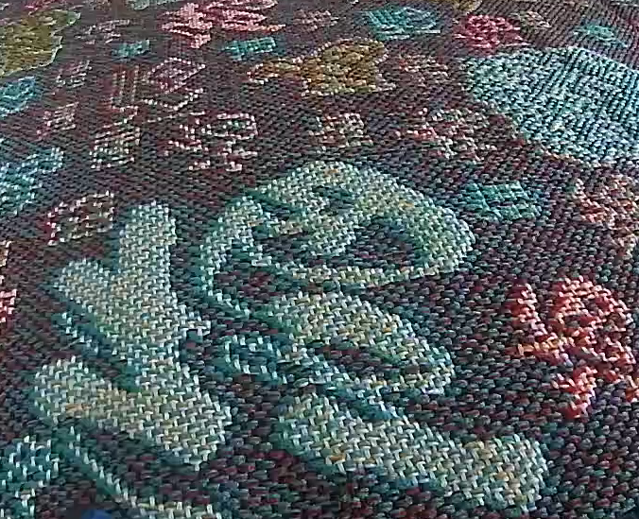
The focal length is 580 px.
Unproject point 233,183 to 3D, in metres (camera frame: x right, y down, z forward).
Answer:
(-0.028, -0.024, 0.185)

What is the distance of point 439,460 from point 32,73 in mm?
270

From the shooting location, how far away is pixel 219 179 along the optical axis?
187 mm

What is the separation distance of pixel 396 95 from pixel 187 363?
5.24 inches

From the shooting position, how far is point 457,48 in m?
0.247

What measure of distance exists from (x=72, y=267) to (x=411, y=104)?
5.19 inches

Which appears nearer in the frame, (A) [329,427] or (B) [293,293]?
(A) [329,427]

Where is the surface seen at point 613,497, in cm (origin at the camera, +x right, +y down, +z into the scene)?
(6.3, 4.9, 10.5)

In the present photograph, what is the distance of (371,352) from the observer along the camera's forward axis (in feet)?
0.446

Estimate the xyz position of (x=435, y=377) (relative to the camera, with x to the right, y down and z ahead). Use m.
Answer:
(0.027, 0.027, 0.130)

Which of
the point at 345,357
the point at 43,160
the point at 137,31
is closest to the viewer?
the point at 345,357

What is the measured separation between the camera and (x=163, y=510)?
0.361 ft

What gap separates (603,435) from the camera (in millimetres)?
116

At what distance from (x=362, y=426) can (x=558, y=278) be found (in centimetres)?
7.0

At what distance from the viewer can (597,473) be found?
0.110 metres

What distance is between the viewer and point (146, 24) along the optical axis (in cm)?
29.0

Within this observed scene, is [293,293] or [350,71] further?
[350,71]

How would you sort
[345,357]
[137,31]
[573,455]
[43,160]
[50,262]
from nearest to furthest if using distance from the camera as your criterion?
[573,455] → [345,357] → [50,262] → [43,160] → [137,31]

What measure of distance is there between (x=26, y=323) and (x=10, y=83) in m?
0.175

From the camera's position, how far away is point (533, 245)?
0.521 ft

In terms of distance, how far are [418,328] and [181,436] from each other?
0.202 ft

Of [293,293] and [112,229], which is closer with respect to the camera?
[293,293]

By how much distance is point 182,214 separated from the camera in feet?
0.574
